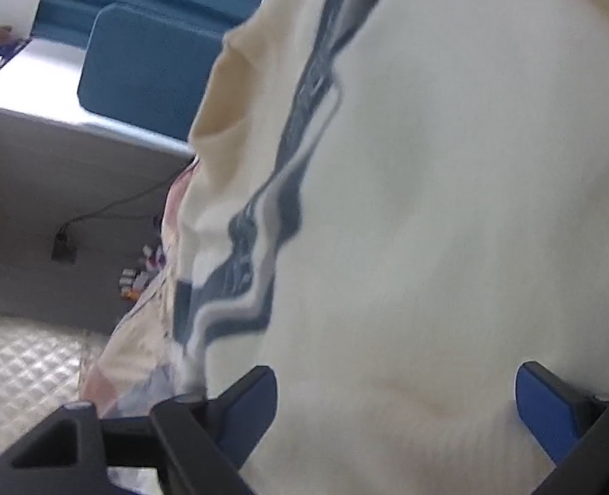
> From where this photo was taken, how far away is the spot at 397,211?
Roughly 0.239 m from the viewpoint.
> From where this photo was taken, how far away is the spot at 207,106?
Roughly 0.603 m from the viewpoint.
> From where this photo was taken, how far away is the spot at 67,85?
Roughly 1.633 m from the viewpoint.
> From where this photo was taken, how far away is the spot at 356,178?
Roughly 0.271 m from the viewpoint.
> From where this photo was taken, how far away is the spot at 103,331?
Roughly 1.430 m from the viewpoint.
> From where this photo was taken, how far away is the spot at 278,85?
Roughly 0.530 m from the viewpoint.
